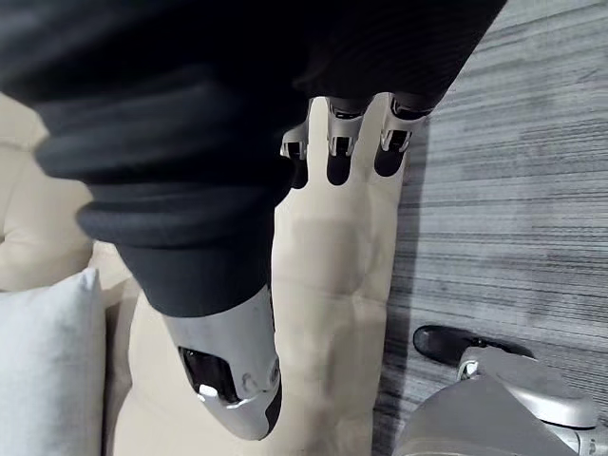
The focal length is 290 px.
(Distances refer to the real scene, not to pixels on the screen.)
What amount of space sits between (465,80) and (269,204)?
0.82 meters

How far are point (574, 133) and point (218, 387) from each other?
0.77 meters

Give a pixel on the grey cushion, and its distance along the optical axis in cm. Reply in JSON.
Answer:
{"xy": [47, 371], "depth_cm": 40.3}

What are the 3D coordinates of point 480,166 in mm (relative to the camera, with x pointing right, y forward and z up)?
(396, 620, 157)

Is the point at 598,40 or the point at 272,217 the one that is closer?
the point at 272,217

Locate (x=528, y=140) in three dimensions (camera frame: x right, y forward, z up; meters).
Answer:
(0.476, 0.587, 0.204)

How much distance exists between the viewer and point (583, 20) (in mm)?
578

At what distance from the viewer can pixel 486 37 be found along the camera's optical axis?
67.6 cm

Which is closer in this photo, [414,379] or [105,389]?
[105,389]

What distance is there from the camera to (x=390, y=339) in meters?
0.64

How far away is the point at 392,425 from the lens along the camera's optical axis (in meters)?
0.59

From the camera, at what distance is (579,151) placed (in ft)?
1.77

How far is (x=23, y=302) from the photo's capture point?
410 mm

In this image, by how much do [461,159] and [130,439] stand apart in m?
0.79

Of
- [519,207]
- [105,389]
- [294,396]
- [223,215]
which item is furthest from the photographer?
[519,207]

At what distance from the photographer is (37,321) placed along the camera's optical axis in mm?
408

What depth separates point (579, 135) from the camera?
54.4 centimetres

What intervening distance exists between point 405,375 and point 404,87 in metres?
0.65
